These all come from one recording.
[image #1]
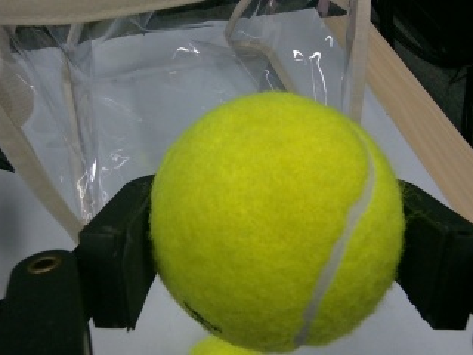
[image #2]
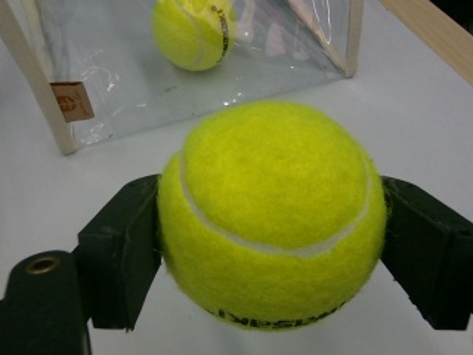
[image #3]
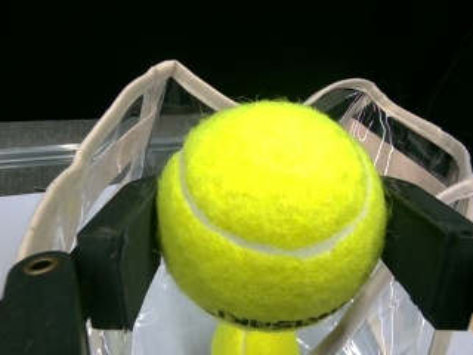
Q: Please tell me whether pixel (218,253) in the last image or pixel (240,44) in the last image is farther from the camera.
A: My answer is pixel (240,44) in the last image.
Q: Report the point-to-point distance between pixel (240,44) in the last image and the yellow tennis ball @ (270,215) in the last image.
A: The distance is about 116.7 centimetres.
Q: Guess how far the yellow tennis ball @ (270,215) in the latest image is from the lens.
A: 5.6 centimetres or so.
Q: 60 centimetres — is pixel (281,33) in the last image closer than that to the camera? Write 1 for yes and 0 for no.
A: 0
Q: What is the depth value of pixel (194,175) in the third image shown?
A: 6.3 centimetres or so.
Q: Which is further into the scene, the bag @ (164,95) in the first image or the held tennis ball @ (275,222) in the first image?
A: Looks like the bag.
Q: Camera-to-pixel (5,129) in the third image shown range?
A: The camera is 125.6 centimetres from pixel (5,129) in the third image shown.
